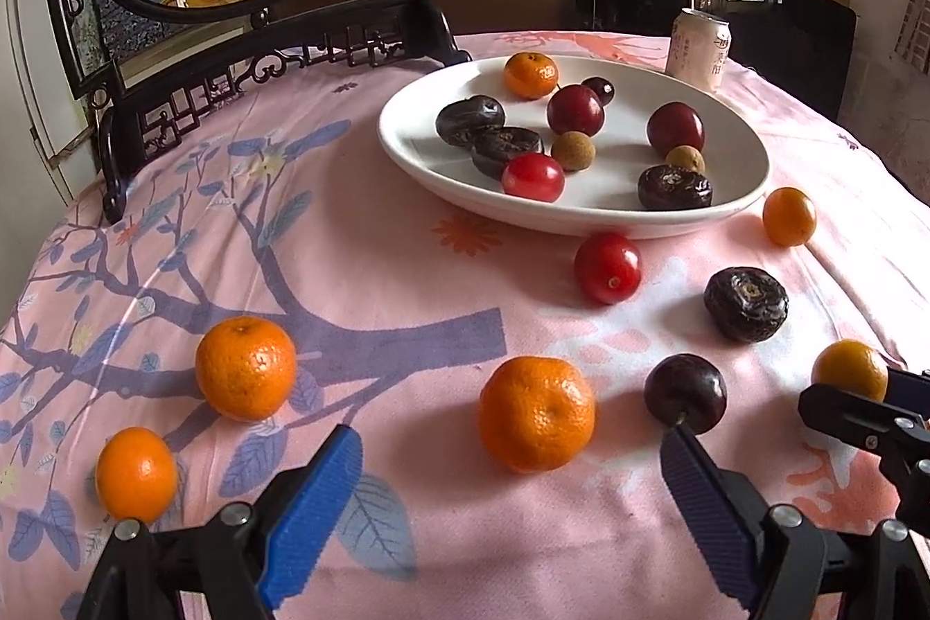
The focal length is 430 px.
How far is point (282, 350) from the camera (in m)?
0.139
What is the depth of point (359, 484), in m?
0.133
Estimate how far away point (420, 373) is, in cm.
16.3
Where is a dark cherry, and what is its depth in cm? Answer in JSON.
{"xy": [685, 393], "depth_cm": 13.5}
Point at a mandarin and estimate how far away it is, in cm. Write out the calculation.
Location: (535, 413)
Opposite edges: (478, 414), (597, 414)
Size in the image = 597 - 478 = 119 px
Physical size ≈ 3.7 cm
Depth = focal length · physical size / size in the image = 430 · 3.7 / 119 = 13.4 cm
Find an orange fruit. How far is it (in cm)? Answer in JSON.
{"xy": [849, 368], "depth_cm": 12.6}
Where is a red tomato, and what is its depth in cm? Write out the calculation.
Location: (608, 267)
Opposite edges: (599, 232), (615, 304)
Size in the image = √((615 - 599)² + (304 - 232)²) = 74 px
Physical size ≈ 3.1 cm
Depth = focal length · physical size / size in the image = 430 · 3.1 / 74 = 18.0 cm
